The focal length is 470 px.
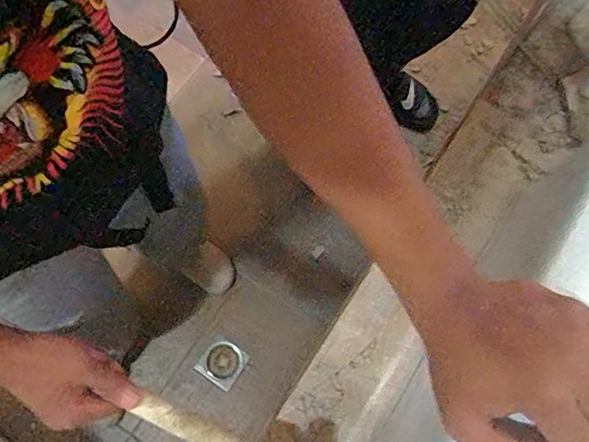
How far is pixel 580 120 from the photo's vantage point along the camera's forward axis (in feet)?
1.65

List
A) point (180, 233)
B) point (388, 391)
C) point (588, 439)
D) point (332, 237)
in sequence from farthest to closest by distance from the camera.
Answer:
point (332, 237), point (180, 233), point (388, 391), point (588, 439)

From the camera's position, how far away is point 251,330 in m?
1.27

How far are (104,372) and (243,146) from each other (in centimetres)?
105.5

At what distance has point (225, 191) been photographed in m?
1.39

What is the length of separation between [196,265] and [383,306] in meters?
0.85

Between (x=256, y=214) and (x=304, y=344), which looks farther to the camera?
(x=256, y=214)

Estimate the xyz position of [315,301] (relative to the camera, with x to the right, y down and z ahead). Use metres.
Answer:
(0.056, 0.219, 1.296)

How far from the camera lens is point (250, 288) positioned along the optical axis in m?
1.32

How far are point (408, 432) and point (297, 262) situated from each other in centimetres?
92.7

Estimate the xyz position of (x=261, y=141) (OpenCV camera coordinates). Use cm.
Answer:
(-9.5, -22.8, 136.3)

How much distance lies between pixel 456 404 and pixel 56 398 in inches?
11.71

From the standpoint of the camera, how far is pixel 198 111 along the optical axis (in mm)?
1381

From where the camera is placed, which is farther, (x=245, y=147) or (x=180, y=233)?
(x=245, y=147)

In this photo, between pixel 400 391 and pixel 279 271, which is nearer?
pixel 400 391

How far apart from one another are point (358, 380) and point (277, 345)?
2.846 ft

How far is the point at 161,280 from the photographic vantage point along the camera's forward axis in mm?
1191

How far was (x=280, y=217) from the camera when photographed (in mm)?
1370

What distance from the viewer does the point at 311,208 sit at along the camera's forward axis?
4.459 ft

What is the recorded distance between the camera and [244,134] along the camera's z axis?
4.523ft

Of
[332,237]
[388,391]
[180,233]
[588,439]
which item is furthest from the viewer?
[332,237]

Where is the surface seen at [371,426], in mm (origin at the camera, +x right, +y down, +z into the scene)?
(67, 177, 410)

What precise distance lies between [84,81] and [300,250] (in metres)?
1.04
